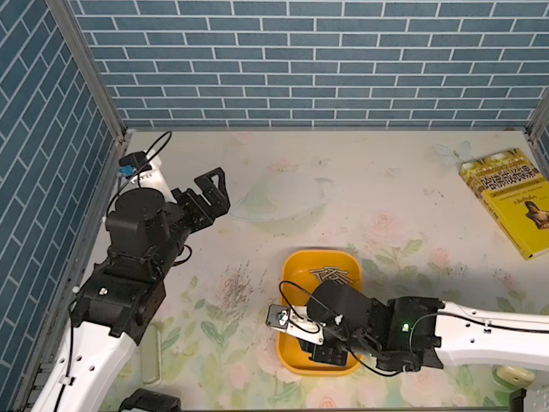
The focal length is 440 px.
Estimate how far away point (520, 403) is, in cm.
66.6
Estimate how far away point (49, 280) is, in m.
0.95
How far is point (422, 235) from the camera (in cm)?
102.3
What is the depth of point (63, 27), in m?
0.99
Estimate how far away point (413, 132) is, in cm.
125.7
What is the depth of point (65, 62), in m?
1.02
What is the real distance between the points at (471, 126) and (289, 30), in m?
0.61
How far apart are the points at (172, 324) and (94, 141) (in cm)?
54.7
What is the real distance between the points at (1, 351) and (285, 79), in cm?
82.6
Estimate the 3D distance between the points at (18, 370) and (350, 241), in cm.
71.2
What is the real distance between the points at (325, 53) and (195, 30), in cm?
31.7
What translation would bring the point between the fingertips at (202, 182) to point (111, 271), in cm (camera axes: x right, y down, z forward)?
-6.5, 10.4, -18.9
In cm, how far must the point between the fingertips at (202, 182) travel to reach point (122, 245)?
22.9
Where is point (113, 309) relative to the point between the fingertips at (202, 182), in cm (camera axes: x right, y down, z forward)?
-4.0, 13.4, -24.0
